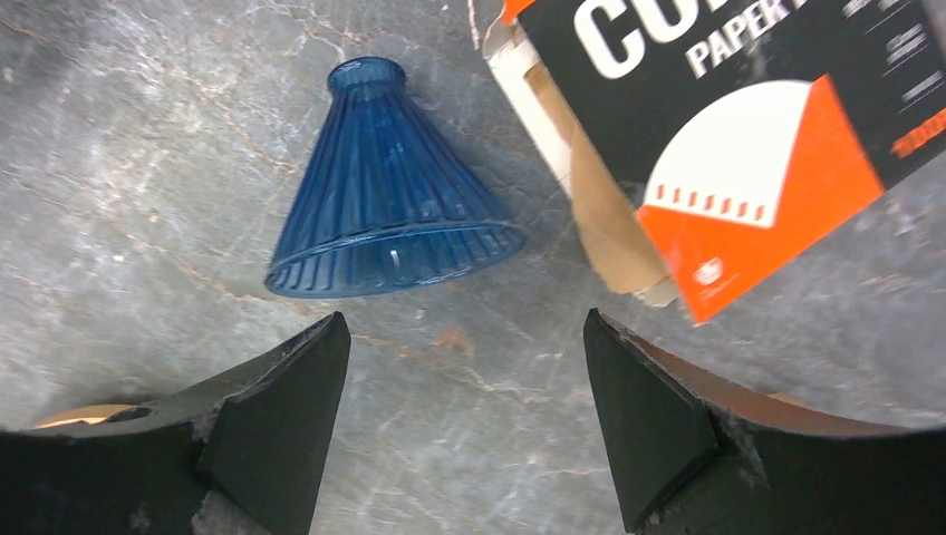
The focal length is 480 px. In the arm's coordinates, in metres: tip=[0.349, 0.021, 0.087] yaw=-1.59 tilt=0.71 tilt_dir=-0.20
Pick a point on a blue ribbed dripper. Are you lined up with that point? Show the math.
Blue ribbed dripper: at (398, 225)
Spot straight below the gripper: (447, 283)
Offset right in the image ~ -0.020 m
Offset up in the image ~ 0.031 m
Image right, in the arm's axes = (cos(yaw), sin(yaw)) = (cos(-1.59), sin(-1.59)) = (-0.019, -1.000)
Image up, in the arm's axes = (-sin(yaw), cos(yaw)) = (1.000, -0.019)
Move = offset right * image right + offset up * image up = -0.020 * (-0.019, -1.000) + 0.031 * (1.000, -0.019) = (0.031, 0.019) m
Goal = tip + move = (0.349, 0.021) + (0.031, 0.019) = (0.380, 0.040) m
Length of the move = sqrt(0.031**2 + 0.019**2) = 0.036 m
Lined up (within 0.02 m)? 0.036 >= 0.02, so no
